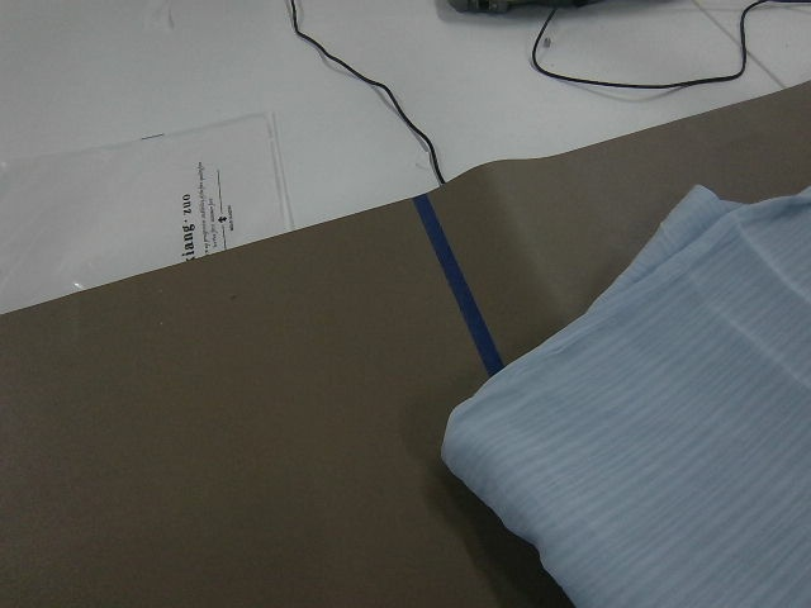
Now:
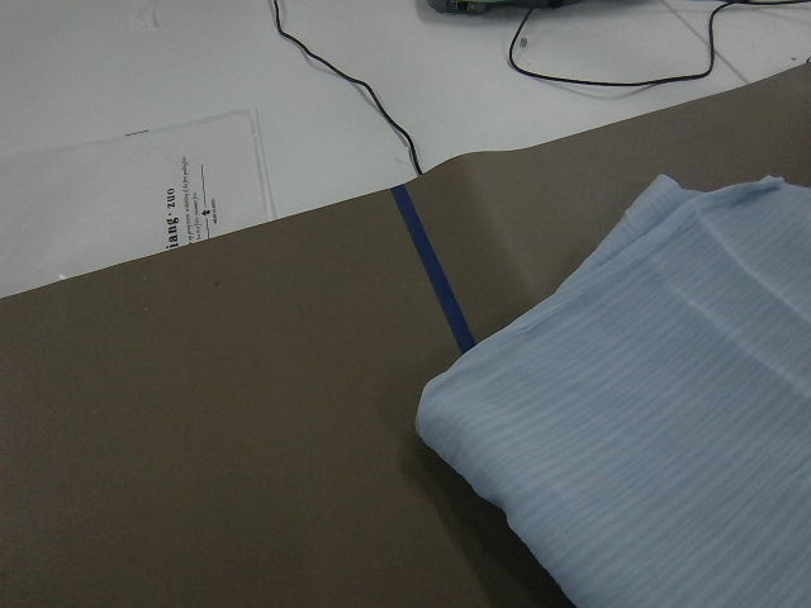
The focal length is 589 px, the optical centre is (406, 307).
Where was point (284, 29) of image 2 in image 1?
[301, 30]
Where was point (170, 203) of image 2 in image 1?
[186, 209]
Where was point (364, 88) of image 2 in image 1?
[383, 90]
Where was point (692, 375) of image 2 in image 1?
[734, 401]
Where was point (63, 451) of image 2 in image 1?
[75, 475]
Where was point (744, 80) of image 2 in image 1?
[779, 83]
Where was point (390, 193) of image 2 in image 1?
[412, 202]
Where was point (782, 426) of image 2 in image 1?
out of view
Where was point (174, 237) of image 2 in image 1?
[190, 245]
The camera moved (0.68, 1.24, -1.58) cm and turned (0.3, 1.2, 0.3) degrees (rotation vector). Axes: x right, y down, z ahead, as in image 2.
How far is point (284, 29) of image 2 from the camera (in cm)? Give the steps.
Same point in image 1: (301, 30)
Lens distortion: small
With the camera's turn undone = (301, 30) rotated by (-0.3, -1.2, -0.3) degrees = (287, 33)
Disparity in y = 33 - 29 = 4 px, too small to triangulate
Estimated depth ≈ 70.0 cm
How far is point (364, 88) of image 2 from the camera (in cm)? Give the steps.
Same point in image 1: (383, 90)
Lens distortion: small
With the camera's turn undone = (383, 90) rotated by (-0.3, -1.2, -0.3) degrees = (370, 93)
Disparity in x = 370 - 364 = 6 px, too small to triangulate
Estimated depth ≈ 63.5 cm
